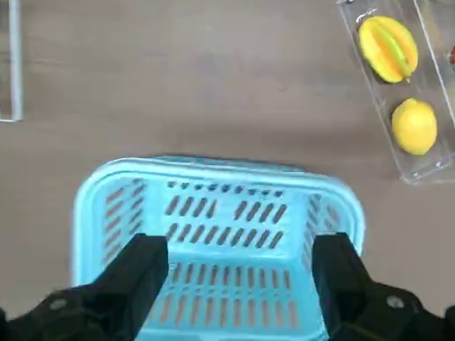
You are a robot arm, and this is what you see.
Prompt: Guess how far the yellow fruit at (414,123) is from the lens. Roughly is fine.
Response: 0.50 m.

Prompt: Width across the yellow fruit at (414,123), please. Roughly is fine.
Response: 0.06 m.

